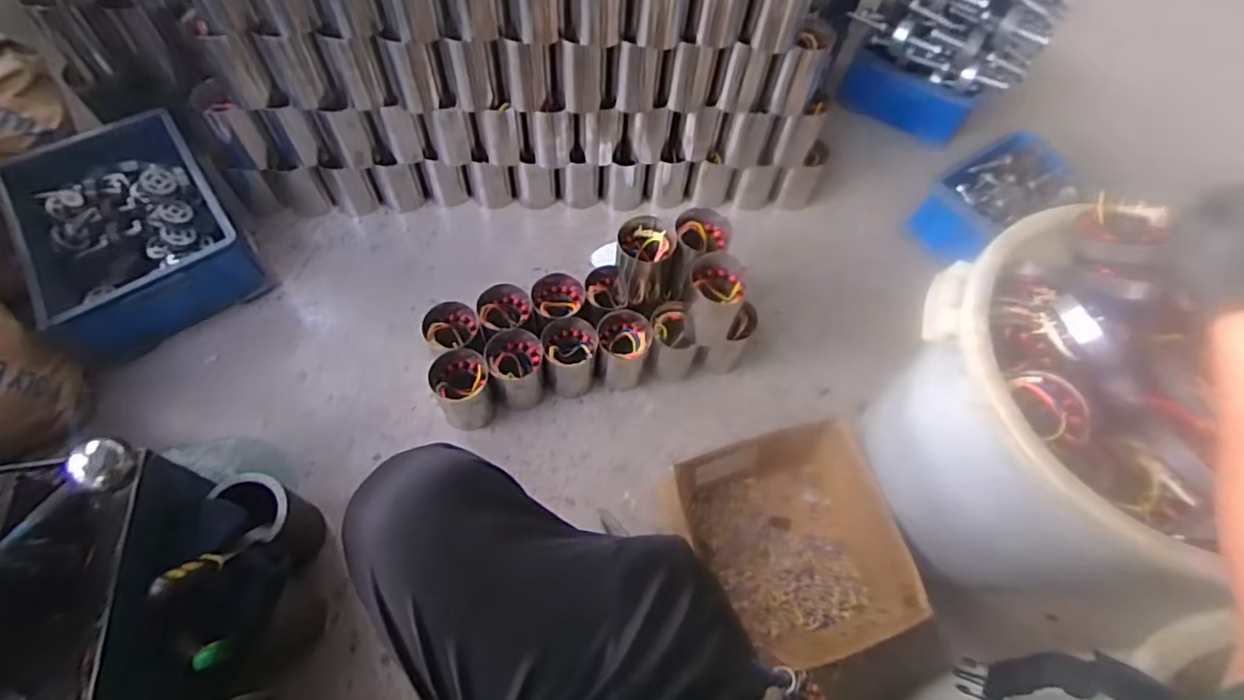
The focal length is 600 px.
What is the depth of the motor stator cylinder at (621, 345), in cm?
104.3
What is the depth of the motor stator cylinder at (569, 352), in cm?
102.8
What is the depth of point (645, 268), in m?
0.932
